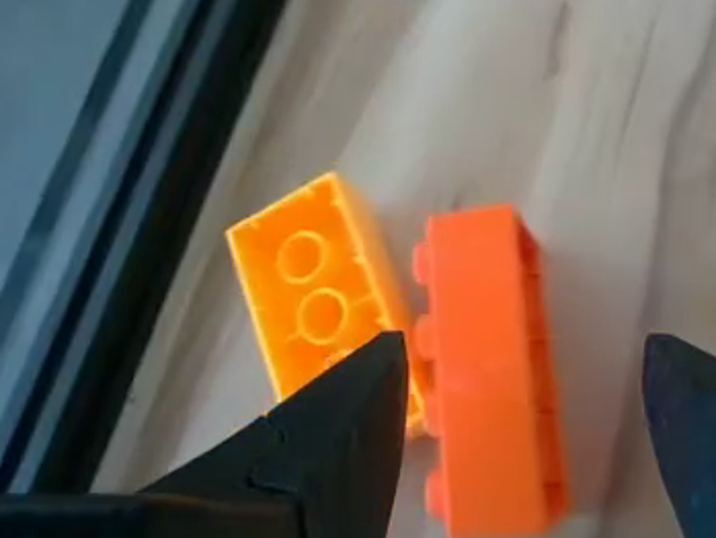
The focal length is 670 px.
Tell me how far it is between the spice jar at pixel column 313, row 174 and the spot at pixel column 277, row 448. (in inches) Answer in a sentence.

I don't see the spice jar anywhere in the frame.

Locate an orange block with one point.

column 489, row 372

